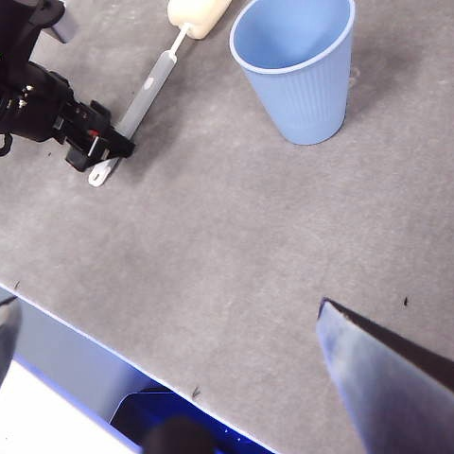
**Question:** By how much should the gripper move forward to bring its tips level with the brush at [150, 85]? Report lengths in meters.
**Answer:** 0.369

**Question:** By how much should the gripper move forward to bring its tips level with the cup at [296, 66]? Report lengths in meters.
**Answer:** 0.175

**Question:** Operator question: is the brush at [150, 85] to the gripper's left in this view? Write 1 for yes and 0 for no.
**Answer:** 1

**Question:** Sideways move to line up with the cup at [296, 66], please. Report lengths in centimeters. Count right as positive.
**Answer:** 8.0

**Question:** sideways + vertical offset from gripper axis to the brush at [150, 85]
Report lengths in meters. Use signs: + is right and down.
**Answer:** -0.022, -0.047

